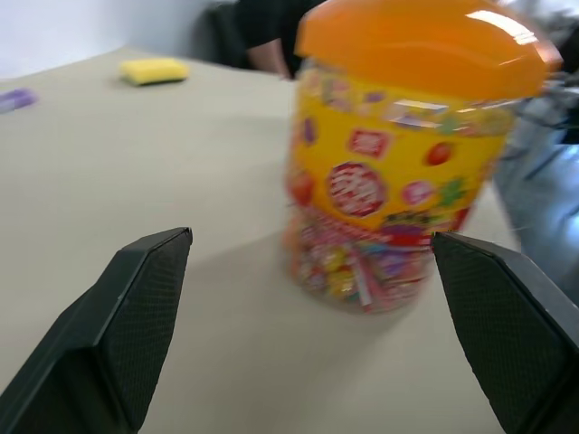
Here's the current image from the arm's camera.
Could you tell me how far apart the surface at (x=366, y=178) and the surface at (x=519, y=297) really are (inches)? Answer in a sentence.
That's roughly 5.6 inches.

distance the surface at (x=128, y=323) and the surface at (x=450, y=260)
(in inches) Tell me briefly.
Close to 3.0 inches.

Estimate how far from the lens the surface at (x=519, y=297) is. (in inches) Tell me briefly.
2.6 inches, roughly.

Which is nearer in depth, the surface at (x=366, y=178) or the surface at (x=537, y=288)? Answer in a sentence.
It's the surface at (x=537, y=288).

Give me the range from the camera to the surface at (x=527, y=323). (in inches) Tell me briefly.
Depth: 2.5 inches.

For the log: distance between the surface at (x=527, y=323) and the surface at (x=537, y=288) (inches)? Tell me briefly.
Estimated: 0.3 inches.

In this picture, how far from the camera is the surface at (x=128, y=323) (inches)? Tell me briefly.
Depth: 2.5 inches.

what is distance of the surface at (x=450, y=260) to the camera
(in inches) Answer in a sentence.
The depth is 3.6 inches.

